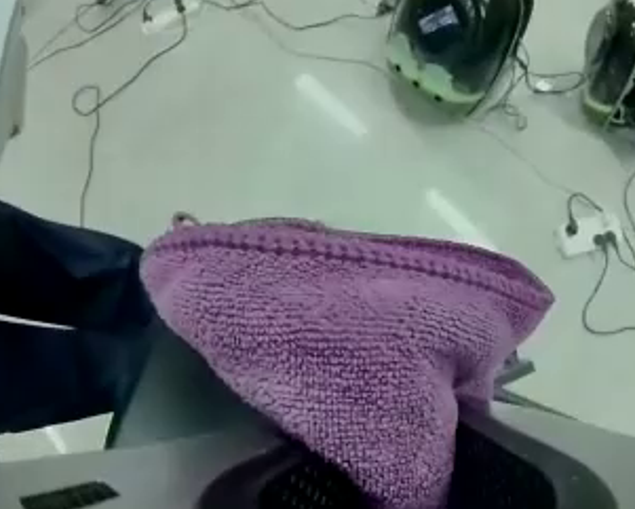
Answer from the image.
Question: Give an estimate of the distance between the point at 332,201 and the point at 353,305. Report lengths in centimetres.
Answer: 76.0 cm.

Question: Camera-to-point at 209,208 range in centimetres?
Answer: 87.2 cm.

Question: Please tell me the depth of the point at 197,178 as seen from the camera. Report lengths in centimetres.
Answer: 89.4 cm.

